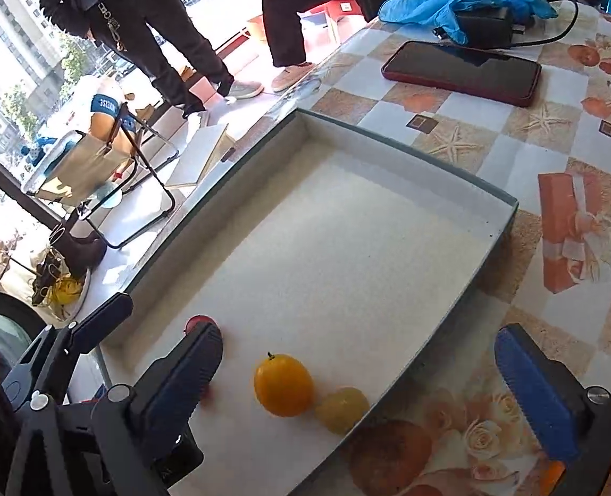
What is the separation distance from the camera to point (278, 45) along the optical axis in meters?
1.238

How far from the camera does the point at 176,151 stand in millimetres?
1502

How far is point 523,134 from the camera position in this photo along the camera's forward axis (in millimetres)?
210

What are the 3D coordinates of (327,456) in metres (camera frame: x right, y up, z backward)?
(0.007, -0.103, -0.138)

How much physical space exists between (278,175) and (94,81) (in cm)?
119.9

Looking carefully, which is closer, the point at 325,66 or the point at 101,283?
the point at 325,66

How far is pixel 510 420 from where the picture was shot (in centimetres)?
13.4

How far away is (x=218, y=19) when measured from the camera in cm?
167.3

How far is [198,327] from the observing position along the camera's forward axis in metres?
0.107

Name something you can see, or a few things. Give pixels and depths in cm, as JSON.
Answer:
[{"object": "orange", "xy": [283, 385], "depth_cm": 16.7}, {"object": "yellowish fruit", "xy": [341, 409], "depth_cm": 15.7}, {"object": "desk", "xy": [593, 164], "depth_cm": 17.0}]

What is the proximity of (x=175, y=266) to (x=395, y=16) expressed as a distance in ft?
1.298

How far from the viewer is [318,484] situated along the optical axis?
16.1 centimetres

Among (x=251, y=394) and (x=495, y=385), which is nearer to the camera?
(x=495, y=385)

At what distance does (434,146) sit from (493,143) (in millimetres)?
49

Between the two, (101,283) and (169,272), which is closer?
(169,272)

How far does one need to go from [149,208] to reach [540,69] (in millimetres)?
1504

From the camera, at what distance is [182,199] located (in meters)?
1.275

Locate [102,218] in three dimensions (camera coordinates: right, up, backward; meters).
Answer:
(-1.151, 0.142, -1.586)
